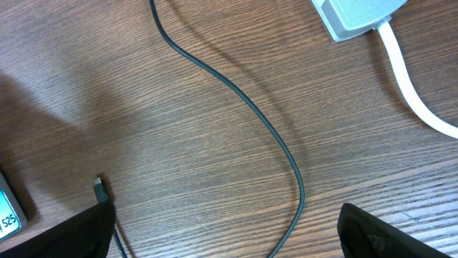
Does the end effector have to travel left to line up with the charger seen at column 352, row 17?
No

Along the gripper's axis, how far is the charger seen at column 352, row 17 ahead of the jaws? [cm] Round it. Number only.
11

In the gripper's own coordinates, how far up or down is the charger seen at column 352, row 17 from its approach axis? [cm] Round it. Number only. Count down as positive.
-7

